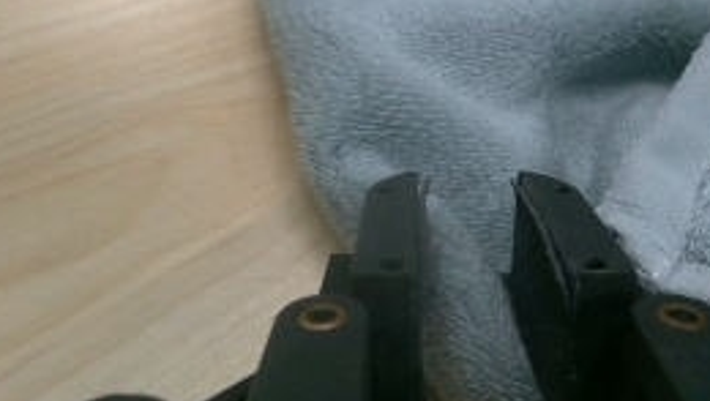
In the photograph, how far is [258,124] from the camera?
143mm

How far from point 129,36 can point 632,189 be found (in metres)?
0.124

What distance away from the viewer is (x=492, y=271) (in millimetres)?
105

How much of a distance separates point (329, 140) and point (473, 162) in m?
0.030

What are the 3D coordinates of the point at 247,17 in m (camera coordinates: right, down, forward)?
(-0.028, -0.049, 0.161)

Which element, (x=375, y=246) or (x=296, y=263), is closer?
(x=375, y=246)

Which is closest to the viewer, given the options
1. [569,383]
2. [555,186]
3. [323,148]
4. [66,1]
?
[569,383]

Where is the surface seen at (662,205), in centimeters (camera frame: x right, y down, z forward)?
(6.6, 0.1, 12.1)

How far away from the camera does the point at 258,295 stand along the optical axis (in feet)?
0.404

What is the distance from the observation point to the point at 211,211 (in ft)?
0.428

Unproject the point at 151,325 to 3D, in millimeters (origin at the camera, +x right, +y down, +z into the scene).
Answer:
(-38, 24, 116)

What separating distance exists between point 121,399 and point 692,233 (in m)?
0.110

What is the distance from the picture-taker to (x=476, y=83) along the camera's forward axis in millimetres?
144

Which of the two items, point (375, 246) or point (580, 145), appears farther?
point (580, 145)

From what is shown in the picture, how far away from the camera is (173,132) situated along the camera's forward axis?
13.9cm

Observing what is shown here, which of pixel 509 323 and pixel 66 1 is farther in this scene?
pixel 66 1

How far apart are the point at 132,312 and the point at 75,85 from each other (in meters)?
0.057

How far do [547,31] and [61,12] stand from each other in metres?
0.125

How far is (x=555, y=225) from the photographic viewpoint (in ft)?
0.277

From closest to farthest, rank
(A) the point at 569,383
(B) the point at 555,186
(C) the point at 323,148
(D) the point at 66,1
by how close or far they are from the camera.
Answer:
(A) the point at 569,383 < (B) the point at 555,186 < (C) the point at 323,148 < (D) the point at 66,1

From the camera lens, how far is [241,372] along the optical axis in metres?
0.115

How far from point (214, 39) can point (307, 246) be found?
0.064m

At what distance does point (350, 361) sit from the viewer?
0.063m
